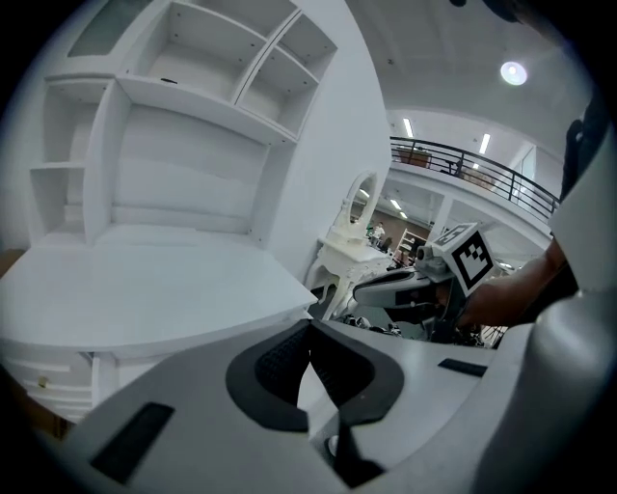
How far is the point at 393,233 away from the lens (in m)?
5.37

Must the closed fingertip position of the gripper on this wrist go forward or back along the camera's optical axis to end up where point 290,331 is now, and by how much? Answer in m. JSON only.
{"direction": "back", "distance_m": 0.023}

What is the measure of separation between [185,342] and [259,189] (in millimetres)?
733

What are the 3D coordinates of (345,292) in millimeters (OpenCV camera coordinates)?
(337, 389, 1213)

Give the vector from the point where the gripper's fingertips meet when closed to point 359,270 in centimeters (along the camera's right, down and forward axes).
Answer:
(44.0, 14.0, 109.1)

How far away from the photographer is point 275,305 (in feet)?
1.23

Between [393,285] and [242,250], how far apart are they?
1.938 feet

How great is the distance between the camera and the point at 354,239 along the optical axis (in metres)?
1.66

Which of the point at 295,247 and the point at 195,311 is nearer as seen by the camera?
the point at 195,311

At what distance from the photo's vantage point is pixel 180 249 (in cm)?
42.3

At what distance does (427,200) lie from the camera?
11.347 feet

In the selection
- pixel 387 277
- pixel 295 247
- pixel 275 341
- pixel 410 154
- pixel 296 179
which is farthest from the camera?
pixel 410 154

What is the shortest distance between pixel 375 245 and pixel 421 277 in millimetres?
6390

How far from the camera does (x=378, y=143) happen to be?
4.404 ft

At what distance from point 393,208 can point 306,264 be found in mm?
5243

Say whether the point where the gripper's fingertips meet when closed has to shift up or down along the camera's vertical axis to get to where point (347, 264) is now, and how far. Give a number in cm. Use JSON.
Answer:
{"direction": "down", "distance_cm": 8.5}

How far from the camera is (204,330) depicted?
0.744 ft

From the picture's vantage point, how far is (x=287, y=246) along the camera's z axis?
112.8 centimetres

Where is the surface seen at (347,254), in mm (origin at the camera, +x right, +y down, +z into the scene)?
(336, 51, 1175)

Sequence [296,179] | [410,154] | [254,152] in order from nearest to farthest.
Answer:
1. [254,152]
2. [296,179]
3. [410,154]

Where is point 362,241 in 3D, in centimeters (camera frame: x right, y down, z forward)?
(69.6, -8.1, 177.0)

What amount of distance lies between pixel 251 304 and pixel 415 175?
177.51 inches

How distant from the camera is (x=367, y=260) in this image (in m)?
1.25

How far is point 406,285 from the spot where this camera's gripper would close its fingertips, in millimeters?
132

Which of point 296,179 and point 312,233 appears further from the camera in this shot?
point 312,233

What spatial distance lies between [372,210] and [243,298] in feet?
6.45

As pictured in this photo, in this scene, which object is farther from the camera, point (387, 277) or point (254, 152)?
point (254, 152)
